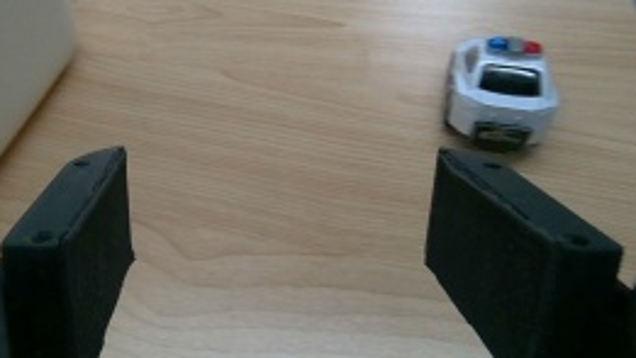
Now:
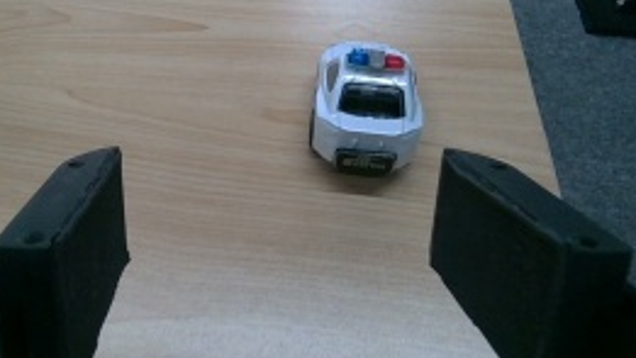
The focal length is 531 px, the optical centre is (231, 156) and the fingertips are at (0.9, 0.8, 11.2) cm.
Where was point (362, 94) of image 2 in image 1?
[500, 76]
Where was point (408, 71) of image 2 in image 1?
[544, 57]
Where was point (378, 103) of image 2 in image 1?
[516, 84]
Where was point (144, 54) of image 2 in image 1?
[288, 45]
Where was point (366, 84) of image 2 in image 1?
[505, 66]
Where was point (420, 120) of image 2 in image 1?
[555, 100]
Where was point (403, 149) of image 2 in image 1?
[538, 125]
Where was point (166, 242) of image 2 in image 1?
[316, 195]
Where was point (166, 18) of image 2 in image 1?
[306, 16]
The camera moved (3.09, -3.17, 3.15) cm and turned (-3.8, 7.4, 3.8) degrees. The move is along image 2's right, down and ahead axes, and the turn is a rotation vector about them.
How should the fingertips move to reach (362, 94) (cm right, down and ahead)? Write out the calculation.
Match in image 1: (500, 76)
Lens distortion: small
Without the rotation = (500, 76) rotated by (3.8, -7.4, -3.8) degrees = (415, 30)
Shift in y = 30 - 94 = -64 px
Pixels from centre = 30 - 156 = -126 px
Depth = (focal length * move down - pixels from centre * move ahead) / shift = (531 * (-3.17) - (-126) * 3.15) / (-64) = (-1683.27 - (-396.9)) / (-64) = -1286.37 / (-64) = 20.1 cm
Right of the camera = (x - centre x) * depth / focal length = (362 - 231) * 20.1 / 531 = 5.0 cm
Down from the camera = (y - centre y) * depth / focal length = (94 - 156) * 20.1 / 531 = -2.3 cm
Offset = (right, down, depth) - fingertips = (5.0, -2.3, 20.1) - (0.9, 0.8, 11.2) = (4.1, -3.1, 8.9) cm
Is that point where the fingertips would close? no
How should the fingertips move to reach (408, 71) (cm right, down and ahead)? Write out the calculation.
Match in image 1: (544, 57)
Lens distortion: small
Without the rotation = (544, 57) rotated by (3.8, -7.4, -3.8) degrees = (454, 10)
Shift in y = 10 - 71 = -61 px
Pixels from centre = 10 - 156 = -146 px
Depth = (focal length * move down - pixels from centre * move ahead) / shift = (531 * (-3.17) - (-146) * 3.15) / (-61) = (-1683.27 - (-459.9)) / (-61) = -1223.37 / (-61) = 20.1 cm
Right of the camera = (x - centre x) * depth / focal length = (408 - 231) * 20.1 / 531 = 6.7 cm
Down from the camera = (y - centre y) * depth / focal length = (71 - 156) * 20.1 / 531 = -3.2 cm
Offset = (right, down, depth) - fingertips = (6.7, -3.2, 20.1) - (0.9, 0.8, 11.2) = (5.8, -4.0, 8.9) cm
Is that point where the fingertips would close? no
